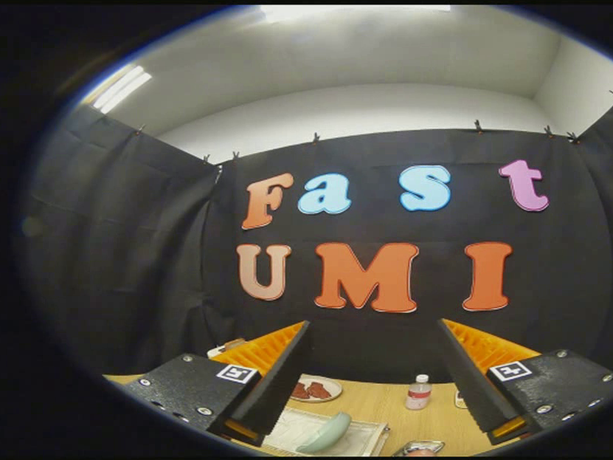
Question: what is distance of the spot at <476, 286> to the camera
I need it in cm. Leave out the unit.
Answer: 64

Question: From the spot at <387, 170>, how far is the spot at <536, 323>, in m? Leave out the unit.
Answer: 0.90

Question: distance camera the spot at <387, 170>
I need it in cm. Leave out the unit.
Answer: 87

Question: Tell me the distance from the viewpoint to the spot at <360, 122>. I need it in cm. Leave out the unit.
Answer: 165

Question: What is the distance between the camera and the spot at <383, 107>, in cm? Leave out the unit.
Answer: 164

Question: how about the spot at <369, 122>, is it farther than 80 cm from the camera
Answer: yep

